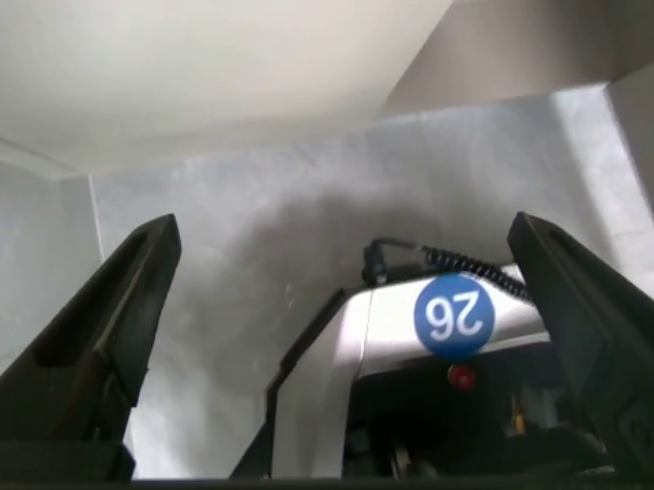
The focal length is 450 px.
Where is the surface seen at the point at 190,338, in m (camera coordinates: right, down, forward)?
(-0.221, 0.150, 0.705)

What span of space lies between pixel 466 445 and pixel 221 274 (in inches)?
16.81

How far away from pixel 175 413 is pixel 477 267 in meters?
0.53

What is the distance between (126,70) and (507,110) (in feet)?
2.13

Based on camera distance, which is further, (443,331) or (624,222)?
(624,222)

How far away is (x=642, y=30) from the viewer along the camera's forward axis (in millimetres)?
580

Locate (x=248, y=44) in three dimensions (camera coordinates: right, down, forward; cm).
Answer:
(-5.6, -14.3, 31.5)

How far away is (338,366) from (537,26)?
0.51 meters

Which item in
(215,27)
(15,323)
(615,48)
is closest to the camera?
(215,27)

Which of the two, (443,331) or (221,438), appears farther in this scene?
(221,438)

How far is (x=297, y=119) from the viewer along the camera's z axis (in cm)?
52.0

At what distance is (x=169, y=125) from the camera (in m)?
0.45

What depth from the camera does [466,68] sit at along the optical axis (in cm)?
58.6

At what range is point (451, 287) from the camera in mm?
508

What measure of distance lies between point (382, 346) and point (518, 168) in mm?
451

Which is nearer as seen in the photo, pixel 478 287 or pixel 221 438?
pixel 478 287

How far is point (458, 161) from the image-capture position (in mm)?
756

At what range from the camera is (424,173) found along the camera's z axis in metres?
0.75

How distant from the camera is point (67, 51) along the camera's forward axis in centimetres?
26.6

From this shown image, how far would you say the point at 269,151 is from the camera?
71.7 cm

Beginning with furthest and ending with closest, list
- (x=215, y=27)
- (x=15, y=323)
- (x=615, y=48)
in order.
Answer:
1. (x=615, y=48)
2. (x=15, y=323)
3. (x=215, y=27)

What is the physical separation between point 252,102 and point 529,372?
43.2 centimetres

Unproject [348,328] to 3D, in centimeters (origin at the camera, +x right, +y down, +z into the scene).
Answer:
(2.3, 9.4, 49.6)
